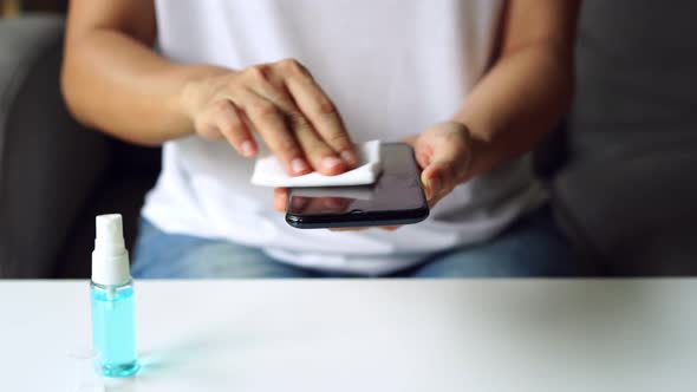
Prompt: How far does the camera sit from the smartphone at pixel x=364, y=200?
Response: 861 millimetres

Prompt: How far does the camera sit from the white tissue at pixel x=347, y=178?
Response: 889 millimetres

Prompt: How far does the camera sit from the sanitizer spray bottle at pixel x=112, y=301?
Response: 824 millimetres

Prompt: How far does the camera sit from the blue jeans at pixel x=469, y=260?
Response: 1133 millimetres

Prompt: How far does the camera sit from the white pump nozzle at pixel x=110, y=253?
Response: 808 millimetres

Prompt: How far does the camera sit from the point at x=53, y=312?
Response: 928 millimetres

